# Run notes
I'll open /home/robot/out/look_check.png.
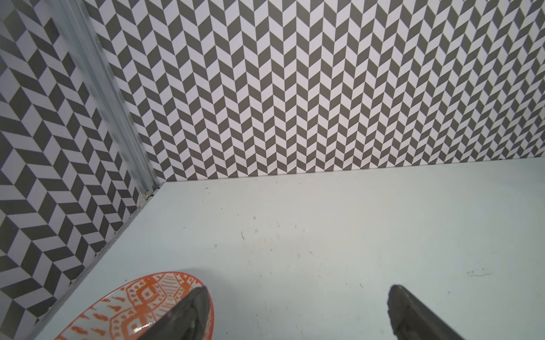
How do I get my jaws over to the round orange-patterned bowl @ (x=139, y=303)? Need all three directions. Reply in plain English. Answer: Should be 16.5 centimeters left, 11.9 centimeters down and 6.8 centimeters forward.
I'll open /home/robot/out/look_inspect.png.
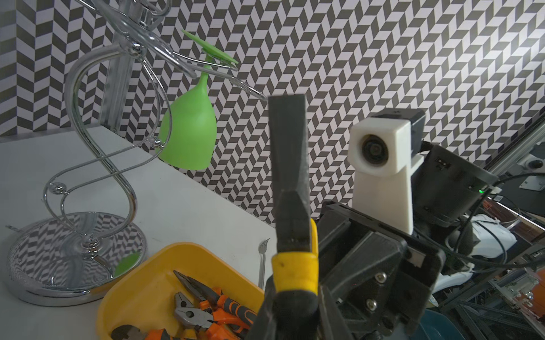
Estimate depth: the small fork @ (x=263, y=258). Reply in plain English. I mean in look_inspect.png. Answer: Around 49.9 centimeters.
